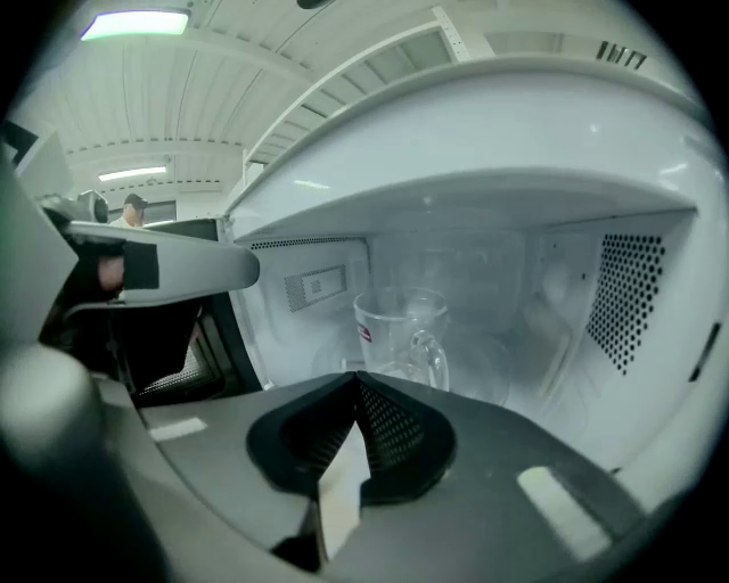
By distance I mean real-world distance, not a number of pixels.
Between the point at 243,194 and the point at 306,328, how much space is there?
0.213 m

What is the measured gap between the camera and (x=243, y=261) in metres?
0.092

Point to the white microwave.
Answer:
(478, 147)

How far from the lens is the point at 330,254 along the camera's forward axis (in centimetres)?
29.3

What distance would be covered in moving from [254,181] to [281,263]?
5.18 inches

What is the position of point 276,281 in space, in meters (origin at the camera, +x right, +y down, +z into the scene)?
(-0.110, -0.008, 0.210)

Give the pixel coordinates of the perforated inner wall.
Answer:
(627,297)

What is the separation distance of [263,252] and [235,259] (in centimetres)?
10.7

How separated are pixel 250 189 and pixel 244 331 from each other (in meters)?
0.158

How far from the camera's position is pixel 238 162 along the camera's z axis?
237.0 cm

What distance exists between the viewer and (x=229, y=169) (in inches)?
101.09

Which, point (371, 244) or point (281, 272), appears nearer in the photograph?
point (281, 272)

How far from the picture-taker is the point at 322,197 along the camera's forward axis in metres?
0.067

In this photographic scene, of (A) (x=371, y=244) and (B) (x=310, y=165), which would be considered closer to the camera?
(B) (x=310, y=165)

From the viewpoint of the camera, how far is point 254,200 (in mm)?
101

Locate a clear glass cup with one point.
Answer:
(400, 333)

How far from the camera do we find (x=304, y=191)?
0.237 ft

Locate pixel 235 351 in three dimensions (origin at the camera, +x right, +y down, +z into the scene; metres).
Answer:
(-0.152, 0.077, 0.174)

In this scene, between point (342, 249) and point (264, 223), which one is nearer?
point (264, 223)

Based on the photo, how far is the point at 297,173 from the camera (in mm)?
70
